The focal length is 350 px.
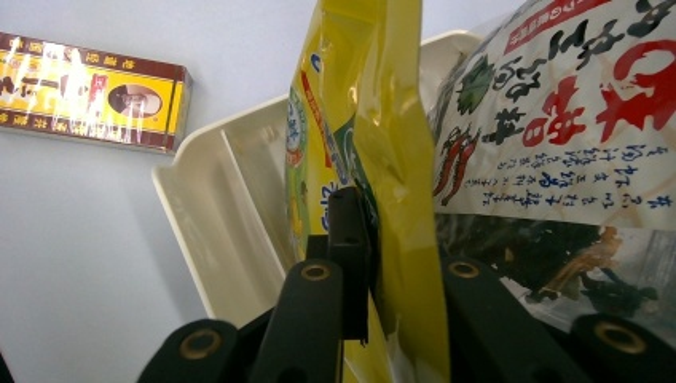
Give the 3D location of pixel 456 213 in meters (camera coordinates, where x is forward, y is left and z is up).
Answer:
(0.159, -0.055, -0.010)

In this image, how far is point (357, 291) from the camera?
0.078m

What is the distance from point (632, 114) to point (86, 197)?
30.0 centimetres

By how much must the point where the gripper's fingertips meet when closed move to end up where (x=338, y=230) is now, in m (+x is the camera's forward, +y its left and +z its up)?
(-0.031, 0.009, -0.003)

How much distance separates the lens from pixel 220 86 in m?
0.263

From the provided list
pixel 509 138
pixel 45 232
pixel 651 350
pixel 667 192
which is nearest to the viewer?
pixel 651 350

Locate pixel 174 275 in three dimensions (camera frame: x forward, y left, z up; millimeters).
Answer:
(248, 117, -60)

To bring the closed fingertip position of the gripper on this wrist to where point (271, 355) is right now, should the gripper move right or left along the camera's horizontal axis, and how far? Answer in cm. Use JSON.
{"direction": "left", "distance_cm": 1.8}

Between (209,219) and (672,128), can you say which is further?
(209,219)

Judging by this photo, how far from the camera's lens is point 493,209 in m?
0.138

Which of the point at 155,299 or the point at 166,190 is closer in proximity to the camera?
the point at 166,190

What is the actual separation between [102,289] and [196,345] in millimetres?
237

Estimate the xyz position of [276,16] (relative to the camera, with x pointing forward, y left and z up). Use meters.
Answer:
(0.274, 0.048, 0.139)

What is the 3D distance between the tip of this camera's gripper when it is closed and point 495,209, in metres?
0.059

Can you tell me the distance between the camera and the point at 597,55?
0.390 feet

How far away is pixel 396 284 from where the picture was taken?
2.62 inches

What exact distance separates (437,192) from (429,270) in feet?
0.409

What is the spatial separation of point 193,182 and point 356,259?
18.3 cm

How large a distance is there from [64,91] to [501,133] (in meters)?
0.262

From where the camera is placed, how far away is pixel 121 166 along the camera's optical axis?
0.247 metres

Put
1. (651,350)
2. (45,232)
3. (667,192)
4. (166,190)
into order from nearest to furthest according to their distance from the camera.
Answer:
(651,350) → (667,192) → (166,190) → (45,232)

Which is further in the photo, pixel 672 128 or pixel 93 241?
pixel 93 241

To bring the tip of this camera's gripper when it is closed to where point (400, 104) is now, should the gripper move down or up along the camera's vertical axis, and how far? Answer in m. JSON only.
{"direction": "up", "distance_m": 0.022}

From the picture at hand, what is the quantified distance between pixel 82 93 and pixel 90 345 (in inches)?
6.71

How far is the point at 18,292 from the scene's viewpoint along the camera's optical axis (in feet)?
0.760

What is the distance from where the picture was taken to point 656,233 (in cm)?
8.8

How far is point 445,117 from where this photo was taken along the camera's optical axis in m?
0.198
